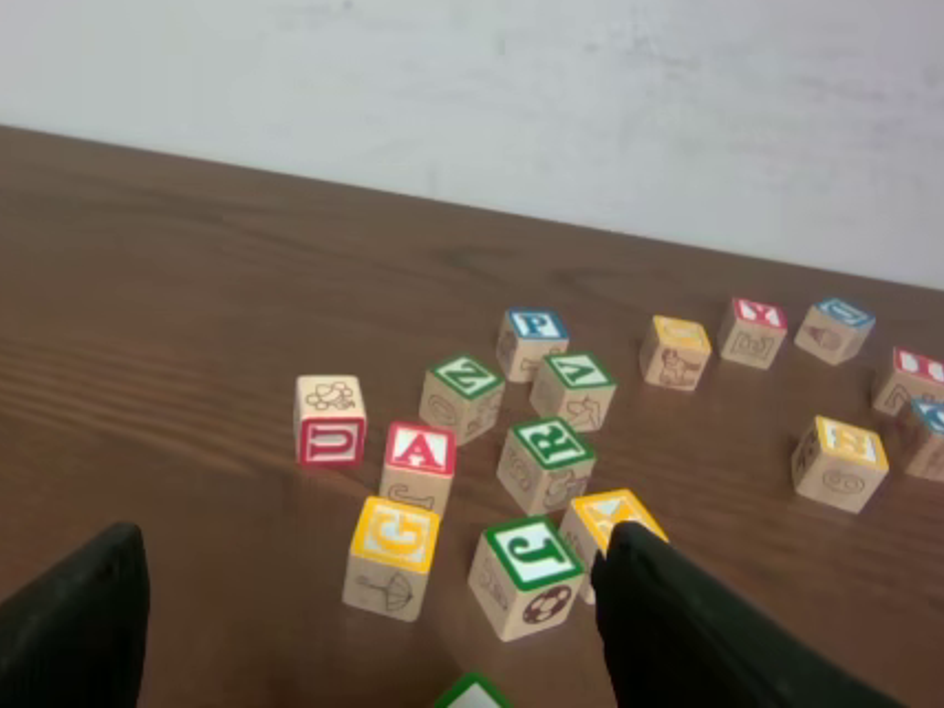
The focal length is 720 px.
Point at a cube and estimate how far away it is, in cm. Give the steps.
Position in the image: (548, 457)
Edges: (508, 491), (577, 436)
Size in the image = √((577 − 508)² + (491 − 436)²) = 88 px
True size ≈ 4.0 cm
Depth = focal length × true size ÷ size in the image = 720 × 4.0 ÷ 88 = 32.7 cm
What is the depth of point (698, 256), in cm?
57.8
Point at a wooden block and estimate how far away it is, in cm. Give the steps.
Position in the image: (837, 462)
Edges: (827, 501), (852, 426)
Size in the image = √((852 − 827)² + (501 − 426)²) = 79 px
True size ≈ 3.9 cm
Depth = focal length × true size ÷ size in the image = 720 × 3.9 ÷ 79 = 35.5 cm
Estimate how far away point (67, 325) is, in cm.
40.9
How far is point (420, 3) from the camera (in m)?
0.543
